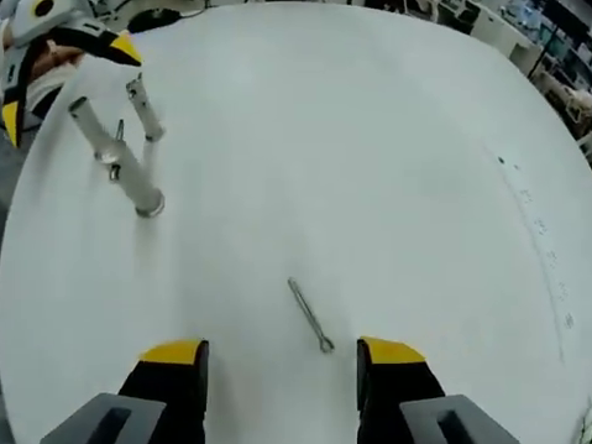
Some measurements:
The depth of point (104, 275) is 0.15 m.
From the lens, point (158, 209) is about 0.17 m away.
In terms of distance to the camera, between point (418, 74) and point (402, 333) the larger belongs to point (418, 74).
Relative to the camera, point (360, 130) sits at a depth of 0.23 m.
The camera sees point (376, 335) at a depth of 0.15 m.
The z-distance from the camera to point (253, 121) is 0.22 m.
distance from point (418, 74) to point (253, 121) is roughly 0.26 m
